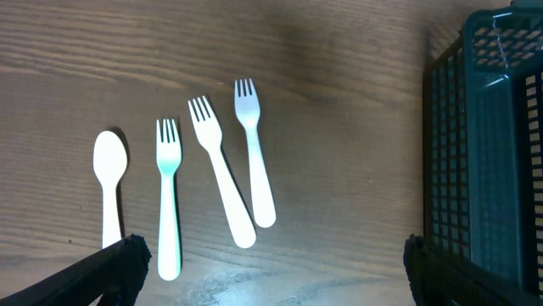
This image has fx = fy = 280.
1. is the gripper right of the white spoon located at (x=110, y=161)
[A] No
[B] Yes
B
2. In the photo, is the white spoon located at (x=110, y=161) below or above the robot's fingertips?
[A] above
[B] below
A
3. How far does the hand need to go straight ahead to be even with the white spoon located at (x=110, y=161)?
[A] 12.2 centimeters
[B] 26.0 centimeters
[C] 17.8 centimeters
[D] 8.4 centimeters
C
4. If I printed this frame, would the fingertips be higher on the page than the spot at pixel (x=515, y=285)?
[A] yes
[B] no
A
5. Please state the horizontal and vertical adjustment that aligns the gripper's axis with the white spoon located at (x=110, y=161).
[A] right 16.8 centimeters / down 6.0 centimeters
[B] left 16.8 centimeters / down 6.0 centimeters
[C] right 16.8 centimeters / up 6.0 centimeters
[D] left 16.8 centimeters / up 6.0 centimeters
B
